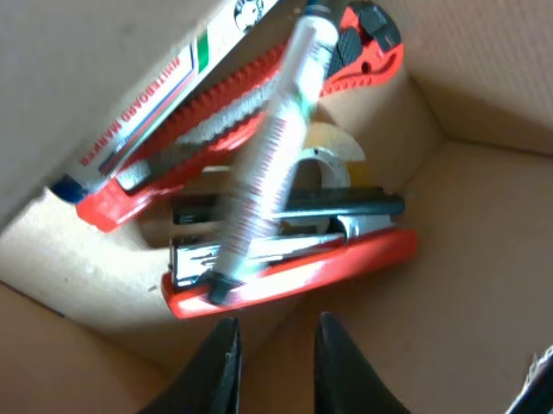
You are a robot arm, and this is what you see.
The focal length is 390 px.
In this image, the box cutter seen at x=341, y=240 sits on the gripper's right.
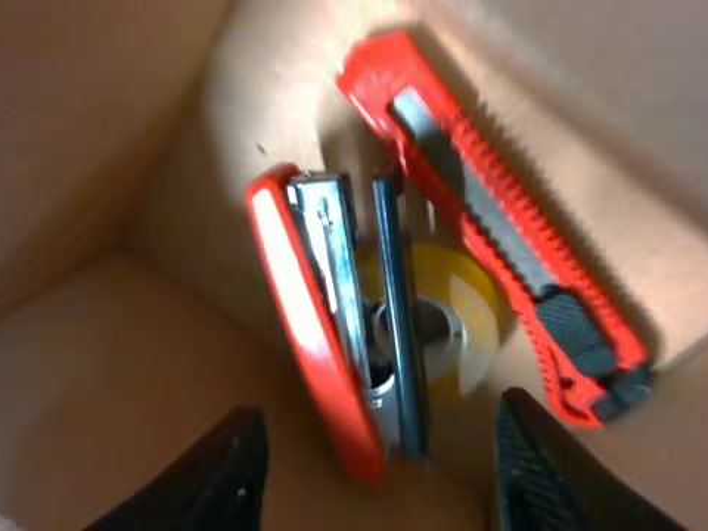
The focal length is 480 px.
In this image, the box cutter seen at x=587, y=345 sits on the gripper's right.
